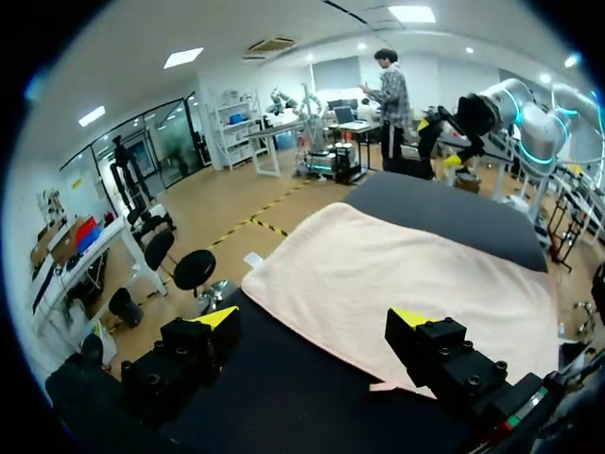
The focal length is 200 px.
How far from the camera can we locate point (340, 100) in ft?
12.20

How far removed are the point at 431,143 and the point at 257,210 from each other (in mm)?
1878

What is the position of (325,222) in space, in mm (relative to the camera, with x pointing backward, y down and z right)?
(-479, -27, 37)

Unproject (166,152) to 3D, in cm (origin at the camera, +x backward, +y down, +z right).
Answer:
(-337.5, -182.3, -321.5)

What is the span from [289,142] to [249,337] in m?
4.31

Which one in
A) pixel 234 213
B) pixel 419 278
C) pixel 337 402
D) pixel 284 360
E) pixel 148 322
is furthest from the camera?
pixel 234 213

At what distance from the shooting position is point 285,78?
351.2cm

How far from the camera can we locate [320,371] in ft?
0.76

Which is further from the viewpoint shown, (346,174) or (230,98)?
(230,98)

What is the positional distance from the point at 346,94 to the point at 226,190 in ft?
11.13

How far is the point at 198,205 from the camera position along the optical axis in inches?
99.98

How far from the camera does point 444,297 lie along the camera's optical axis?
27.6cm

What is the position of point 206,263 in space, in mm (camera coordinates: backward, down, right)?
(-1034, 169, -594)

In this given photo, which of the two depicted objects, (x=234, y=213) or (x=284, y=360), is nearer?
(x=284, y=360)

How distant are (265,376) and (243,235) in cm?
167.3

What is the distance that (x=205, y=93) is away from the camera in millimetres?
2646

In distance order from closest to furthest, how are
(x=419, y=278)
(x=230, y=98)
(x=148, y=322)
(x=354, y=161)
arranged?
(x=419, y=278) → (x=148, y=322) → (x=354, y=161) → (x=230, y=98)

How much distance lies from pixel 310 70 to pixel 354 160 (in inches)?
125.48

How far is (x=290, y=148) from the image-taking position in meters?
4.07

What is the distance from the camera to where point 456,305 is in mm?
256

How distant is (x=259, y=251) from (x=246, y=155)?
289.2 cm

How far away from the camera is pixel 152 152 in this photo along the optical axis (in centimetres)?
310.3

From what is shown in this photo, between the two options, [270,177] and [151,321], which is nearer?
[151,321]
